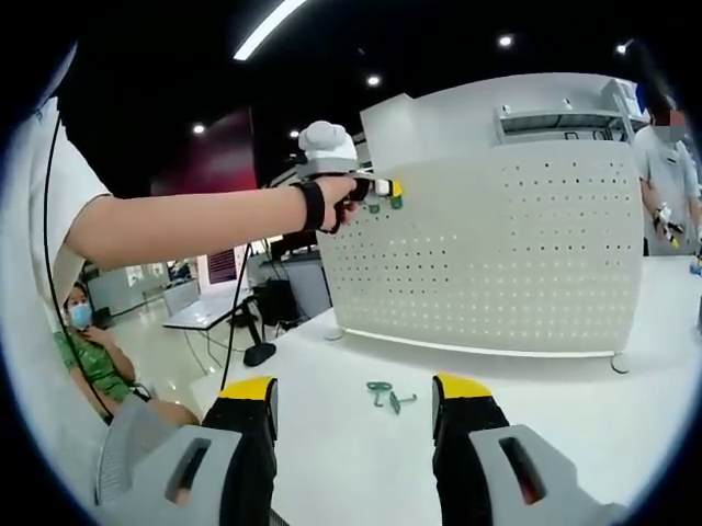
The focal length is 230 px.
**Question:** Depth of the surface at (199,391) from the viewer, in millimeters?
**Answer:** About 401 mm from the camera.

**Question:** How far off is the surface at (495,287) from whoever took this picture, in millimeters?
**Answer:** 346 mm or so.

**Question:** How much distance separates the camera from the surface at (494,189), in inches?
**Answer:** It's about 11.9 in away.

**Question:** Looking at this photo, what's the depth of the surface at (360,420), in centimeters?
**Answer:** Roughly 30.4 cm from the viewpoint.

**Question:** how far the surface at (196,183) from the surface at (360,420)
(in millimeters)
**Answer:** They're about 860 mm apart.

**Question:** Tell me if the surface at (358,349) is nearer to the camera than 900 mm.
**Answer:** Yes

